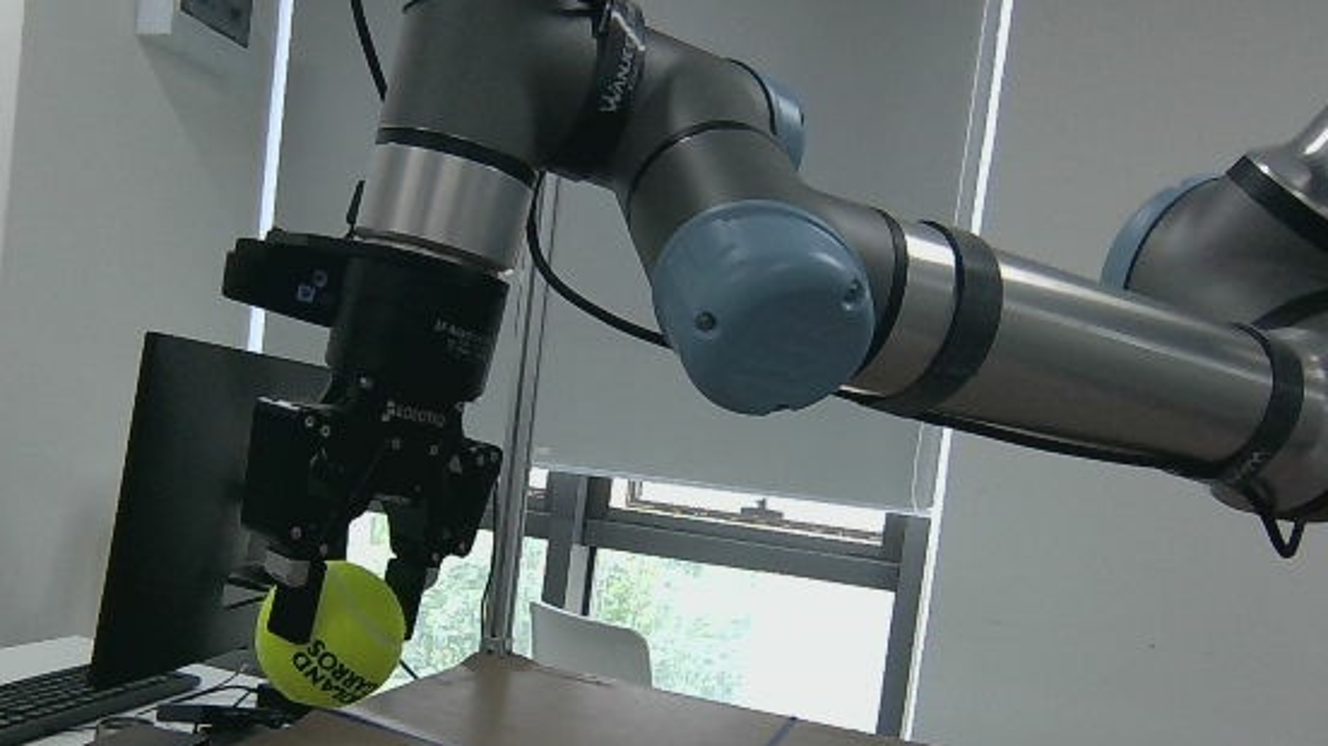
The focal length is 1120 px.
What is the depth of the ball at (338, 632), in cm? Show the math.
Real size ≈ 7.0 cm
Opposite edges: (262, 671), (398, 603)
Size in pixels = √((398 - 262)² + (671 - 603)²) = 152 px
Distance from the camera = focal length · real size / size in pixels = 1120 · 7.0 / 152 = 51.6 cm
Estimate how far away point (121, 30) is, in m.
2.363
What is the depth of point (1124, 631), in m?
2.208
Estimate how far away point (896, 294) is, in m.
0.466
